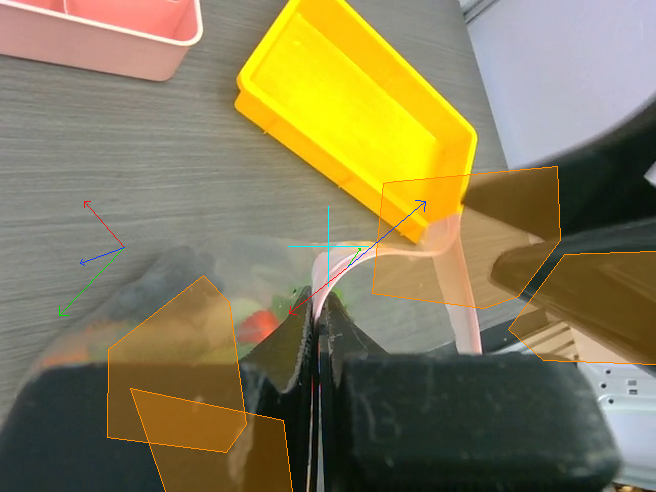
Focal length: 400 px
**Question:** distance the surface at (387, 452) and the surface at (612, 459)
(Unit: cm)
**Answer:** roughly 1.6 centimeters

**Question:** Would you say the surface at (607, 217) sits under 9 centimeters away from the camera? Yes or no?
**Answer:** no

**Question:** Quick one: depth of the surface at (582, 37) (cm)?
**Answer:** roughly 75.7 centimeters

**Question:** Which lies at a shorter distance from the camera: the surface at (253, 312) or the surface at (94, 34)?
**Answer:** the surface at (94, 34)

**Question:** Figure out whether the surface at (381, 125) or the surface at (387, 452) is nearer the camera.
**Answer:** the surface at (387, 452)

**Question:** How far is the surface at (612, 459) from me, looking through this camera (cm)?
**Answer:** roughly 2.9 centimeters

